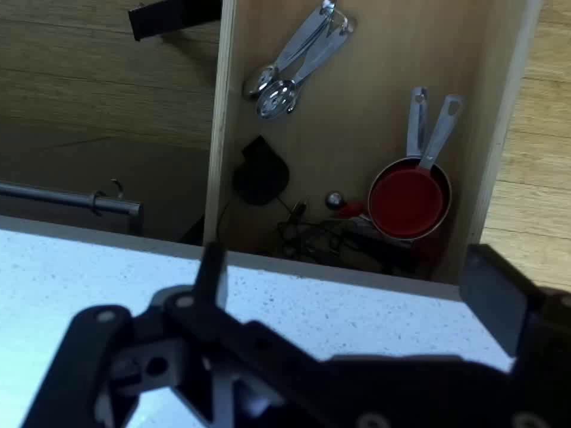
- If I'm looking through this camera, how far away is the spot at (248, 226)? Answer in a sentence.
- From the viewpoint of this photo, the spot at (248, 226) is 51.8 centimeters away.
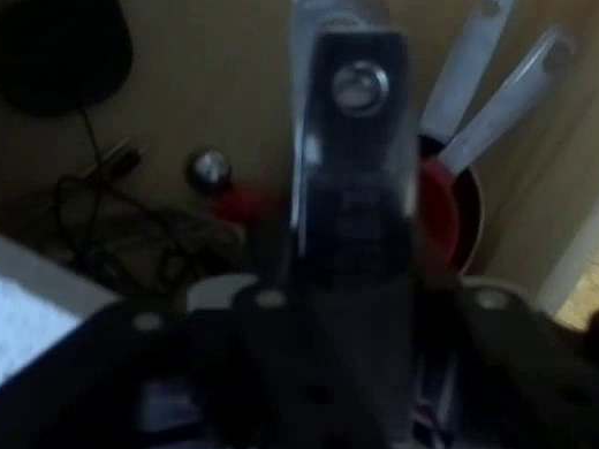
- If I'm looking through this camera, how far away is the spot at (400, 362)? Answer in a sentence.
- From the viewpoint of this photo, the spot at (400, 362) is 14.9 centimeters away.
